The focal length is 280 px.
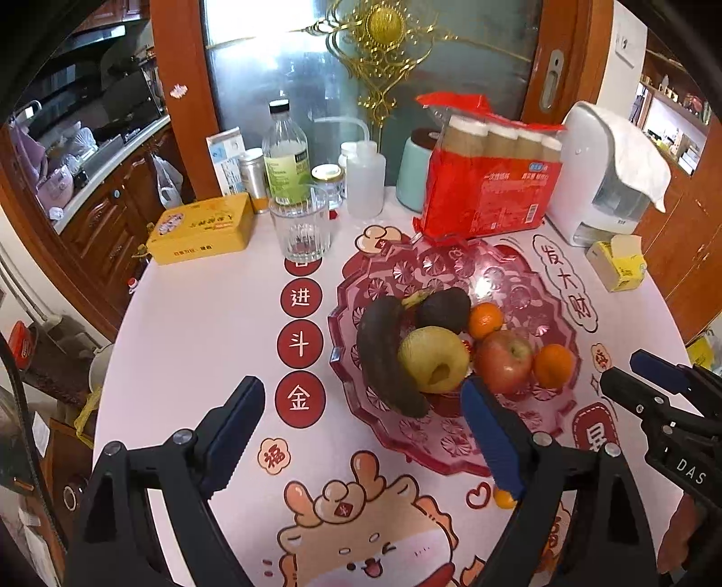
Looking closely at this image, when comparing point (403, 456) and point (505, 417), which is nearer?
point (505, 417)

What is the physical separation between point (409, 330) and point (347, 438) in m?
0.130

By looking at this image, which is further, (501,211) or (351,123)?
(351,123)

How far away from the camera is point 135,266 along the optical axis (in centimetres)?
103.7

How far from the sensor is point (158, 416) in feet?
0.821

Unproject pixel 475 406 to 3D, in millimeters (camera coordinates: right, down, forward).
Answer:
(45, 38, 95)

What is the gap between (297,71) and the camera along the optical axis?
33.8cm

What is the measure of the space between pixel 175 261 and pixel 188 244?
4.8 cm

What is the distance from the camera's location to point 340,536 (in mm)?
196

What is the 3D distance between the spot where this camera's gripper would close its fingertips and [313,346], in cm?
19.2

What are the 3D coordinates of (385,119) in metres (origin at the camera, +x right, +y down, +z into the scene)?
(0.049, -0.347, 0.430)

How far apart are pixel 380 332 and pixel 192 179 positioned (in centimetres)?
48.7

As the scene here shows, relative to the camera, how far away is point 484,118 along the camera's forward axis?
0.288 m

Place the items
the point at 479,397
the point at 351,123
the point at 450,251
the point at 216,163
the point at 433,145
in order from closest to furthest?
the point at 479,397
the point at 450,251
the point at 433,145
the point at 216,163
the point at 351,123

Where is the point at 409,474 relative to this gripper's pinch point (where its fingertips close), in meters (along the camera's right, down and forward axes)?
(0.049, 0.130, 0.104)

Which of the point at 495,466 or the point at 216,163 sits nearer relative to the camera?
the point at 495,466

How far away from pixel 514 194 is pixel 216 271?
1.582ft

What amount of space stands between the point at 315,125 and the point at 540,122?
0.468 m

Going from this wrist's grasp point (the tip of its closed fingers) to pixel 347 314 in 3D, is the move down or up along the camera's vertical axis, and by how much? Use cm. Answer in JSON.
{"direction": "up", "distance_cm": 2.7}

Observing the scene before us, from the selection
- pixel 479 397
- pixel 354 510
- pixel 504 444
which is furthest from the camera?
pixel 354 510

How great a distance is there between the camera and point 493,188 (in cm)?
34.7

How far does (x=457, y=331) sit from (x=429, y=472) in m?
0.152

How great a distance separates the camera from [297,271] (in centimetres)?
38.1

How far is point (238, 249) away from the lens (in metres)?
0.402

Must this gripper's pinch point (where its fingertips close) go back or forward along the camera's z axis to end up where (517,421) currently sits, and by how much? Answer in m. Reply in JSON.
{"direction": "back", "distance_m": 0.053}

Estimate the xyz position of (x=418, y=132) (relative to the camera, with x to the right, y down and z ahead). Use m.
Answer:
(0.099, -0.290, 0.392)

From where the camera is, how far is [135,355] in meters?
0.293
